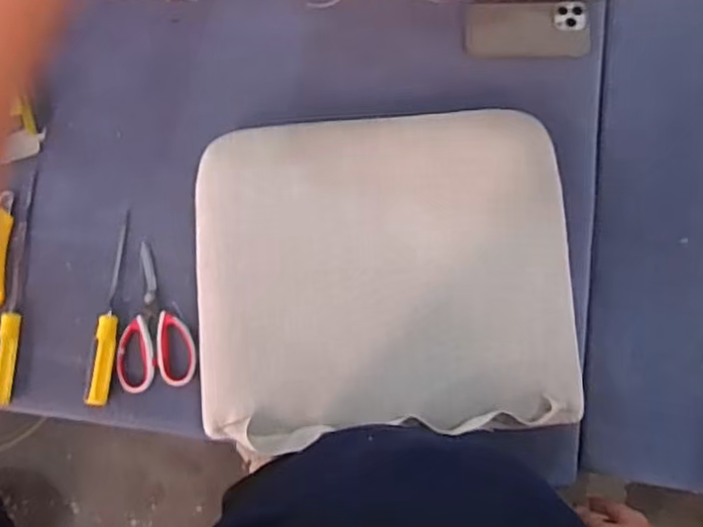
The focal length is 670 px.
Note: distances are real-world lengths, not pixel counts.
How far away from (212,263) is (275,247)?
85 mm

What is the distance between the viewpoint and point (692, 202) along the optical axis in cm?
92.8

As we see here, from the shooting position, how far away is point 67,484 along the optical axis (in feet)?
5.41

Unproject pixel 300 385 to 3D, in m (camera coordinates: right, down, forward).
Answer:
(-0.061, 0.148, 0.810)

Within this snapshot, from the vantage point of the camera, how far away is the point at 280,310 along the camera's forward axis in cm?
81.0

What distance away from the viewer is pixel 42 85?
3.041 feet

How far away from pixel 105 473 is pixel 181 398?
3.129ft

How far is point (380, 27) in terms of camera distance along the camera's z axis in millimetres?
972

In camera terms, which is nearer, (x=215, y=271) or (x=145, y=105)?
(x=215, y=271)

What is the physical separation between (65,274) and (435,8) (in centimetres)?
63.7

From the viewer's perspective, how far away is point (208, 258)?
83.4cm

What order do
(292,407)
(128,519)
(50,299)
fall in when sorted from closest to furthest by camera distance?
1. (292,407)
2. (50,299)
3. (128,519)

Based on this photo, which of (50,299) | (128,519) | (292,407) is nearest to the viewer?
(292,407)

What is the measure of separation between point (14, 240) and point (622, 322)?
2.690 ft

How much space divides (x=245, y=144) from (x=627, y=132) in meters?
0.52

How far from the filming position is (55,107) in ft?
3.09

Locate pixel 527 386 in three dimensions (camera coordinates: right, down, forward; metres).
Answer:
(0.204, 0.143, 0.791)

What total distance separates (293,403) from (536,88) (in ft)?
1.78

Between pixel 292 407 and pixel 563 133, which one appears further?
pixel 563 133

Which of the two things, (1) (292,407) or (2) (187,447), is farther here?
(2) (187,447)

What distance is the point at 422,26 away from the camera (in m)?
0.96

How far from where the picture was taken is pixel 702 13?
96.5 centimetres

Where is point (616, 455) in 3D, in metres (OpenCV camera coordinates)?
(0.324, 0.235, 0.842)
